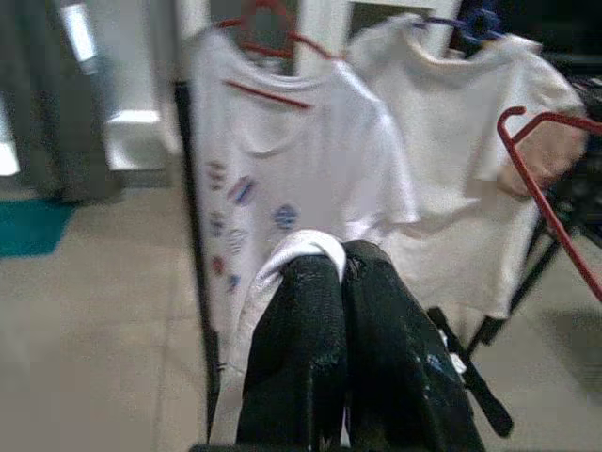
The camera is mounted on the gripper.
Query: When you look at this photo, can you tell me which of the two, the spot at pixel <255, 121> or the white cloth seen at <301, 246>, is positioned farther away from the camera that took it?
Result: The spot at pixel <255, 121>, by depth.
Query: which one closer to camera, the spot at pixel <362, 158> or the spot at pixel <202, 329>?
Result: It looks like the spot at pixel <362, 158> is nearer.
Query: Need depth of the spot at pixel <406, 53> from the camera. No need to be exact.
Result: Close to 57cm.
Query: Which sits closer to the camera, the spot at pixel <31, 42> or the spot at pixel <208, 303>, in this frame?
Result: The spot at pixel <208, 303> is nearer.
Query: dist the white cloth seen at <301, 246> to the spot at pixel <31, 42>? No need to be exact.
Result: They're about 133cm apart.
Query: Say the depth of the spot at pixel <255, 220>. No need to be exact.
Result: It's 63cm away.
